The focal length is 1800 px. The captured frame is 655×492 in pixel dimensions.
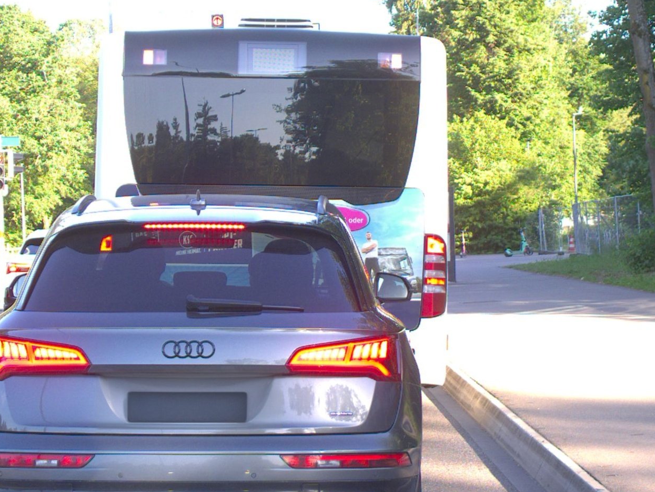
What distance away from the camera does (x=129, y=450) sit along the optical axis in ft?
22.2

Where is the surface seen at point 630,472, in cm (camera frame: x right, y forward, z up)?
(166, 993, -123)

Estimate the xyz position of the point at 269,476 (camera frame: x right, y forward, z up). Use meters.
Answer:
(-0.22, 6.74, -0.86)

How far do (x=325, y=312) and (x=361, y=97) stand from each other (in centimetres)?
586

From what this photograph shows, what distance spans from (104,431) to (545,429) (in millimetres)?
5754

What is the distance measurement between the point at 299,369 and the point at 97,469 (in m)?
0.85

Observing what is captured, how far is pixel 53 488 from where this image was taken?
677cm

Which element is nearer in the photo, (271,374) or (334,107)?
(271,374)

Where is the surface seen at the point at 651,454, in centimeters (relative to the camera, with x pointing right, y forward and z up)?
(189, 1056, -121)

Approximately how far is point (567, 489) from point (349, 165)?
3334 mm

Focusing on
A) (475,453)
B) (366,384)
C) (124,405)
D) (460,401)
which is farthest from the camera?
(460,401)

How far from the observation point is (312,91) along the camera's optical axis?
12626 mm

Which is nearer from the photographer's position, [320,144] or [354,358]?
[354,358]

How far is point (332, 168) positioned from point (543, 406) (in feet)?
8.18

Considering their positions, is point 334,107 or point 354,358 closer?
point 354,358

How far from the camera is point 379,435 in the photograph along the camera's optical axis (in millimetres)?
6932

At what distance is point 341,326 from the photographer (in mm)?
6893

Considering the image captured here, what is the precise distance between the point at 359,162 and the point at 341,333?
578cm

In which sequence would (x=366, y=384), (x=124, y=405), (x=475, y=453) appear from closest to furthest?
(x=124, y=405) < (x=366, y=384) < (x=475, y=453)

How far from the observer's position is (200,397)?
6832mm

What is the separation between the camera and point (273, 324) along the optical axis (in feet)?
22.6

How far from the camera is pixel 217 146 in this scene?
41.3ft

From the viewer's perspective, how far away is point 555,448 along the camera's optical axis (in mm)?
10995
